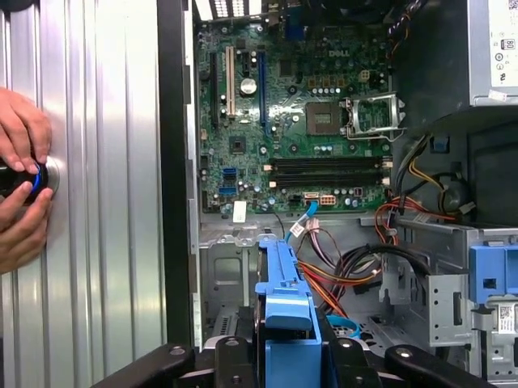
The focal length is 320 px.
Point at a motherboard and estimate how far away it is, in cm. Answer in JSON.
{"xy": [278, 151], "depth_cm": 40.9}
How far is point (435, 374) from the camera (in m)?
0.092
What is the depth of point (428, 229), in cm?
31.8
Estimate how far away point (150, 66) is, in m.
0.424
